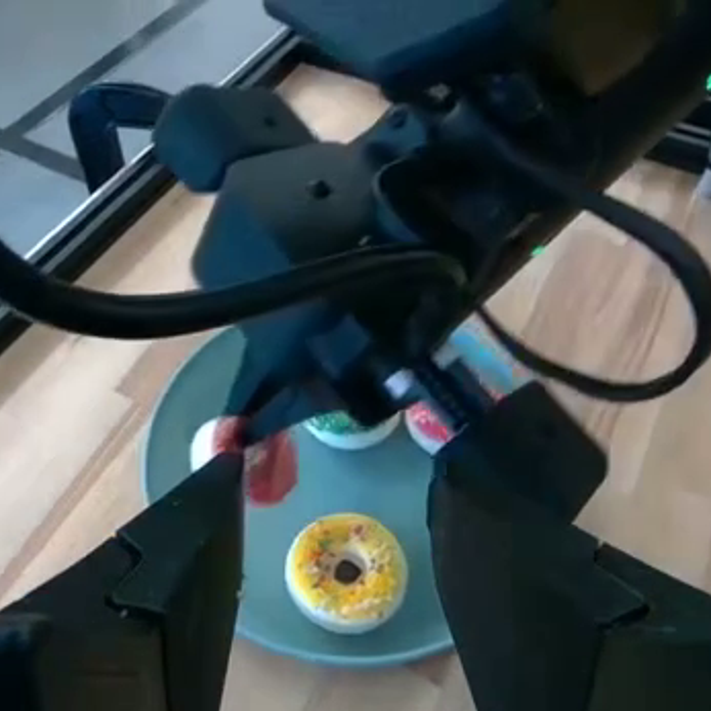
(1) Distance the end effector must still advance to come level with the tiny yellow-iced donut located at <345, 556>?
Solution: about 139 millimetres
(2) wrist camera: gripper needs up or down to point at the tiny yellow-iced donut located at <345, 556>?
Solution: down
